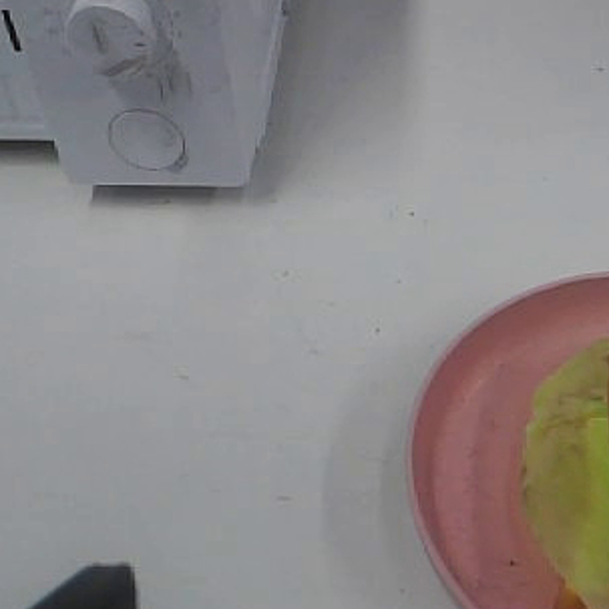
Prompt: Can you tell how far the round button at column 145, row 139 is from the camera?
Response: Its depth is about 493 millimeters.

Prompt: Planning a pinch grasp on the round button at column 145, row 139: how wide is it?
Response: Somewhere near 36 millimeters.

